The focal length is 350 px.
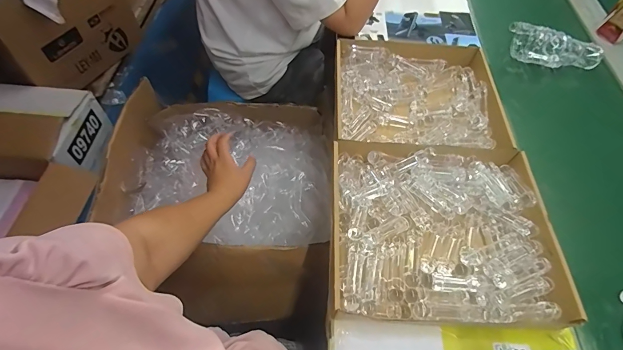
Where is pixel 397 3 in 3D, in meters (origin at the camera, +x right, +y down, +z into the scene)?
(0.219, -0.436, 0.893)

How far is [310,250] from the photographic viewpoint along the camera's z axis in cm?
65.5

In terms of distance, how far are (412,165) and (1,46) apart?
1.460 meters

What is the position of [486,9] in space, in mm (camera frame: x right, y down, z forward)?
(565, -537, 1138)

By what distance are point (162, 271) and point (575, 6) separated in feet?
4.059

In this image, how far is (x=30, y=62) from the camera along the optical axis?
1.287 m

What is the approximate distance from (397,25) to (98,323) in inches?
33.44

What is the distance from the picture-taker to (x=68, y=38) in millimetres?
1350

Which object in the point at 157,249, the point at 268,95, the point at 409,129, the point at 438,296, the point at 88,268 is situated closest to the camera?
the point at 88,268

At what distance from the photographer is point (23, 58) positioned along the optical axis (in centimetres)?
126.8

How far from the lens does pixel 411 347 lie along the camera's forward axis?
473 millimetres

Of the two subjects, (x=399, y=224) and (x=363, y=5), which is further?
(x=363, y=5)

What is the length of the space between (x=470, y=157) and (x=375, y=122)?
0.177m

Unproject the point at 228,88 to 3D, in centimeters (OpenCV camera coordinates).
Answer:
(-25.4, -26.4, 107.3)

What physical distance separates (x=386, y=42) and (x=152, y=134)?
577 mm

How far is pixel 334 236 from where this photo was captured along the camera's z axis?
50.9 centimetres

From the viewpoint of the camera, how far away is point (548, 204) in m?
0.878

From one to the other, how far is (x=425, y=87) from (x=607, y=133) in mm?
463

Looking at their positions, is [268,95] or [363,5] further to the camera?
[268,95]

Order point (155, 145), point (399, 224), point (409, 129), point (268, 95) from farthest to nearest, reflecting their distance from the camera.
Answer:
point (268, 95) > point (155, 145) > point (409, 129) > point (399, 224)

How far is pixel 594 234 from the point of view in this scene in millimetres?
791

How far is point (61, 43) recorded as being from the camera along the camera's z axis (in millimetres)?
1333

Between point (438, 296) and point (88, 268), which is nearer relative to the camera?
point (88, 268)
